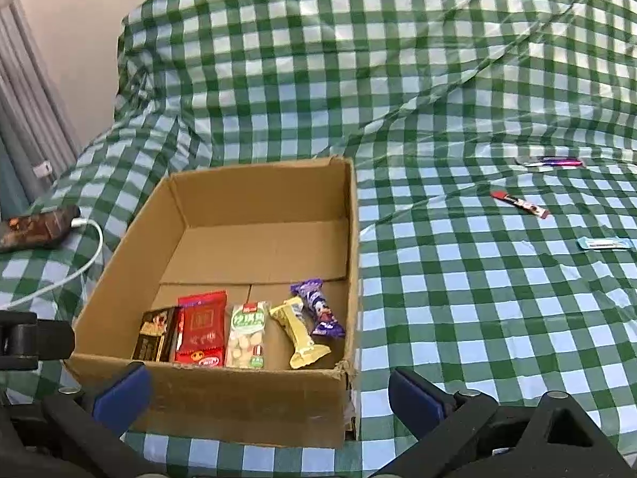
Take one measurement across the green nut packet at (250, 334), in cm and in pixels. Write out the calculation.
True span: about 3.8 cm
Edges: (229, 333), (264, 336)
Span in pixels = sqrt((264 - 229)^2 + (336 - 333)^2) = 35 px
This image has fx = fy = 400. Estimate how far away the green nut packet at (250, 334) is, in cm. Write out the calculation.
Depth = focal length * true span / span in pixels = 400 * 3.8 / 35 = 43.4 cm
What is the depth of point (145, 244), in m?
0.52
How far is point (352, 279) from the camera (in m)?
0.35
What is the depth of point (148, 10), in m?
0.67
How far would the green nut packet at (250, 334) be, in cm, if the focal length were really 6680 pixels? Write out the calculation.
Depth = focal length * true span / span in pixels = 6680 * 3.8 / 35 = 725.3 cm
